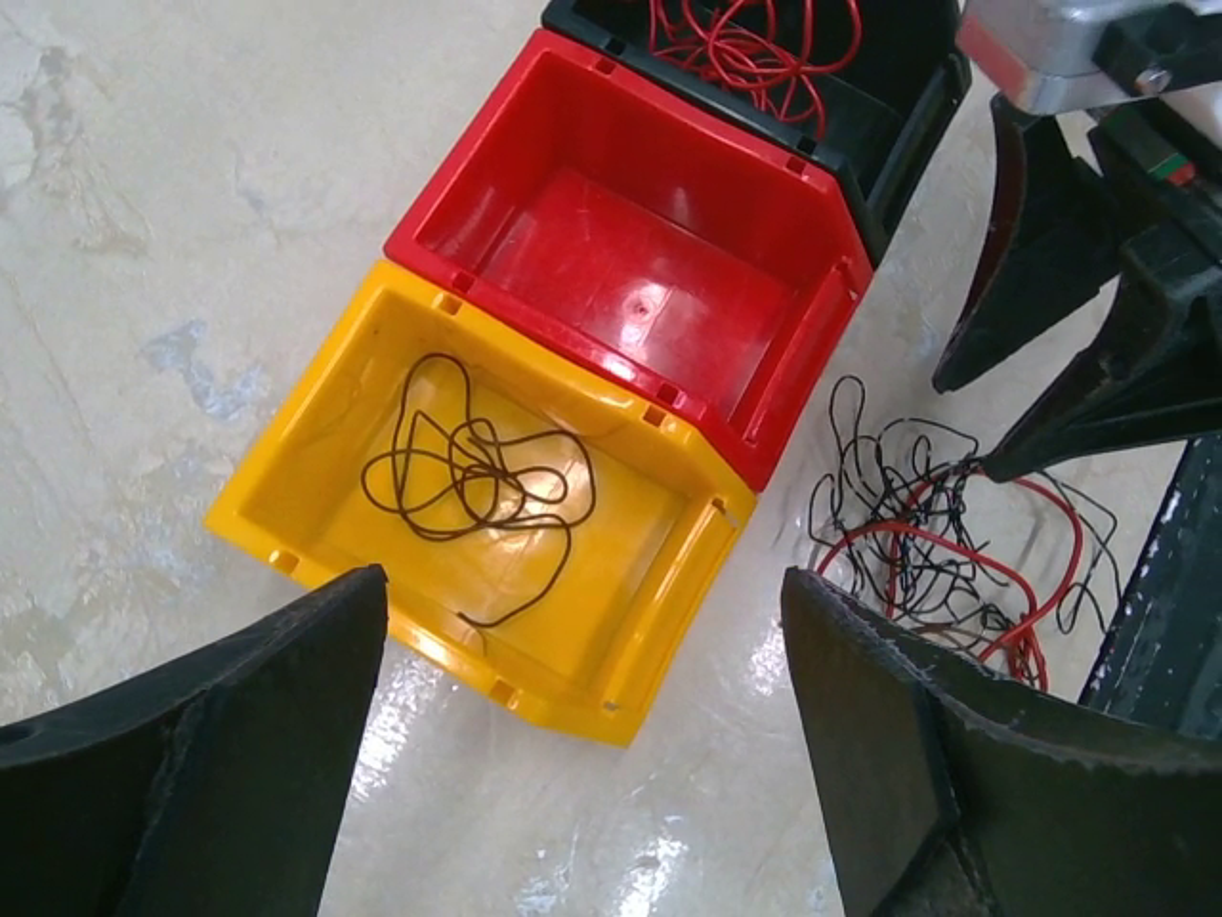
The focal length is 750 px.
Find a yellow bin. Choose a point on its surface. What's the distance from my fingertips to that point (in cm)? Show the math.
Where the fingertips would meet: at (581, 587), depth: about 14.8 cm
Yellow bin: at (579, 663), depth: about 33.4 cm
Forward = object depth - fingertip depth = 33.4 - 14.8 = 18.6 cm
Right of the fingertips: about -1.1 cm
Down from the fingertips: about 6.5 cm
Distance = sqrt(forward^2 + right^2 + down^2) = sqrt(18.6^2 + (-1.1)^2 + 6.5^2) = 19.7 cm
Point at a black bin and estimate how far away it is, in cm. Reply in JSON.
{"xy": [892, 104], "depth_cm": 39.4}
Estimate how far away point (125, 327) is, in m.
0.352
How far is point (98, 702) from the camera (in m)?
0.084
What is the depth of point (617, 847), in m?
0.323
